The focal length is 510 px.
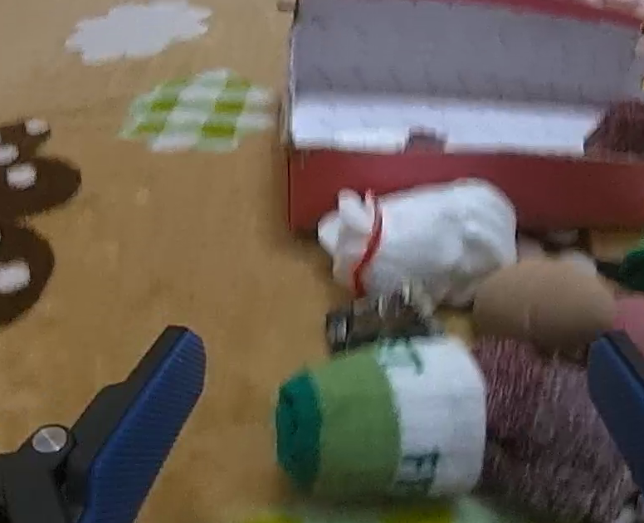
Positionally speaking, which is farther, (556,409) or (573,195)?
(573,195)

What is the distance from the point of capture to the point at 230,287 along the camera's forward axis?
0.22 meters

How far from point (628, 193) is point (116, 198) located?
271 millimetres

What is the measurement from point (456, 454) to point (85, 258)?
7.13 inches

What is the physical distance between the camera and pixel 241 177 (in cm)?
27.4

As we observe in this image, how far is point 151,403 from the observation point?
93mm

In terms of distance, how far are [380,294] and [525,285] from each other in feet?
0.18

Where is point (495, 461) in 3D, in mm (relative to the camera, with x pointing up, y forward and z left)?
(-62, 140, -50)

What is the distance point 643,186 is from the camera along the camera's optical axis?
22.6 cm

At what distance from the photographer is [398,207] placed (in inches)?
7.99

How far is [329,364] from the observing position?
5.98 inches

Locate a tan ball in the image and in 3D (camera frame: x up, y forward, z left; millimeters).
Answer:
(542, 305), at (-18, 173, -79)

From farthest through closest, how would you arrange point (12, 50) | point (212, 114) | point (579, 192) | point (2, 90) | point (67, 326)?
point (12, 50) > point (2, 90) > point (212, 114) > point (579, 192) > point (67, 326)

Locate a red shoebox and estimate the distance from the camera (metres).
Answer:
(514, 190), 0.224 metres

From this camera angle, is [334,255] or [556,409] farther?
[334,255]

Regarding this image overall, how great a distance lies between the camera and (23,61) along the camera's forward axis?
409 mm

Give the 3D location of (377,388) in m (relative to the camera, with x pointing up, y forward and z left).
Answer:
(-0.036, 0.140, -0.015)

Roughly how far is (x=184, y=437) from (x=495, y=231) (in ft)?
0.47

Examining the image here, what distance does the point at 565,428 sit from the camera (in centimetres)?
13.3

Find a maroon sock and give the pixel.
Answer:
(546, 439)
